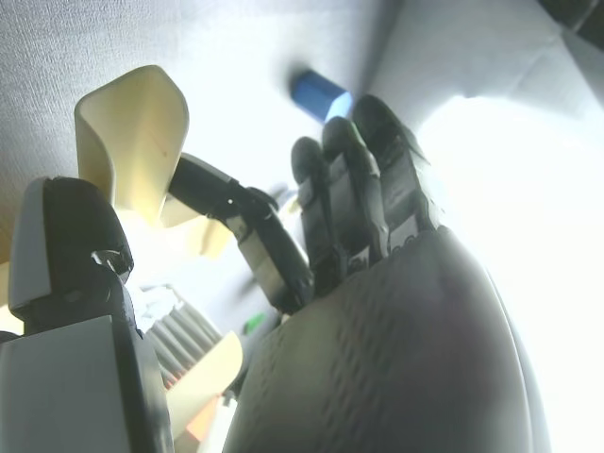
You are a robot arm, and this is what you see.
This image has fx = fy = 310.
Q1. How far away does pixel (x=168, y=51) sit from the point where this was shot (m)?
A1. 0.137 m.

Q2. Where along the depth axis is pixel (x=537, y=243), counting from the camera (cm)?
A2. 31.1 cm.

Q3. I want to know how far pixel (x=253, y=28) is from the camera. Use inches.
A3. 6.5 in.

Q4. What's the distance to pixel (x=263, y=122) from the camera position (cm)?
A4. 22.1 cm.

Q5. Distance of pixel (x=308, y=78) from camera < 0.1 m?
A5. No.

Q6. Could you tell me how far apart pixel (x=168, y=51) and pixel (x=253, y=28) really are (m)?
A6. 0.053 m.

